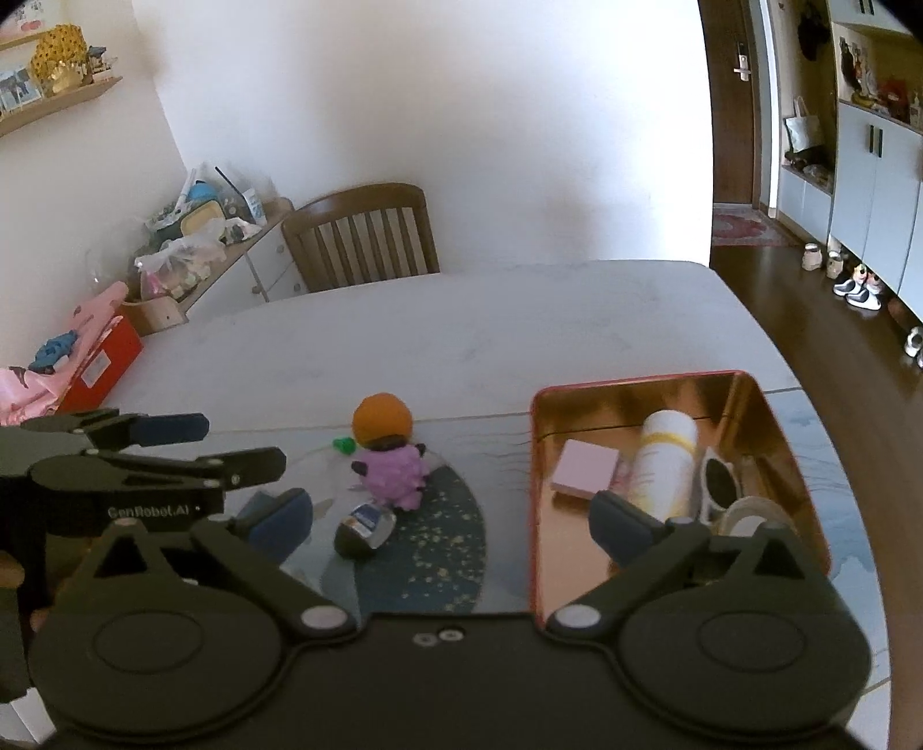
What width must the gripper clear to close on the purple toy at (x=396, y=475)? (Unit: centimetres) 5.0 centimetres.
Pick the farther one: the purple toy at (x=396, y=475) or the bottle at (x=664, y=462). The purple toy.
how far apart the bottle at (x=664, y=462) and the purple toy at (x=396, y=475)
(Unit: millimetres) 191 millimetres.
